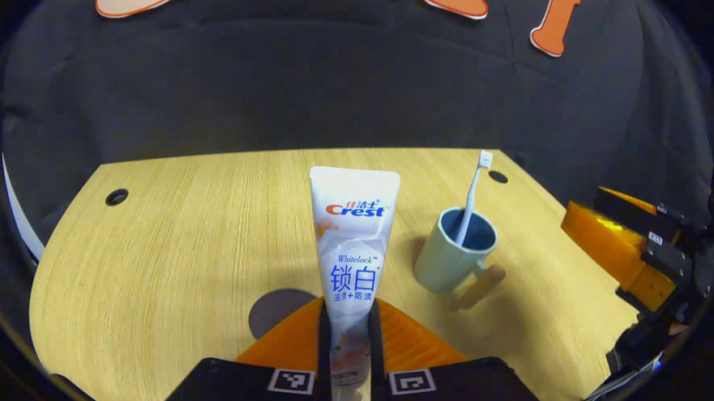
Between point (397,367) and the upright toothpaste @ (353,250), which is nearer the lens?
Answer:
point (397,367)
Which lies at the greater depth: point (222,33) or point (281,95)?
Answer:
The more distant is point (281,95).
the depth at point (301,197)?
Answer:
Maybe 0.49 meters.
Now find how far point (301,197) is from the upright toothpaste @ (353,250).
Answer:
Estimated: 0.39 meters.
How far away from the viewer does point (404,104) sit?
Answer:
0.56 meters or so.
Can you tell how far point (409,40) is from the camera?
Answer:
The depth is 0.43 meters.
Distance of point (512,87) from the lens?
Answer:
I'd estimate 0.58 meters.
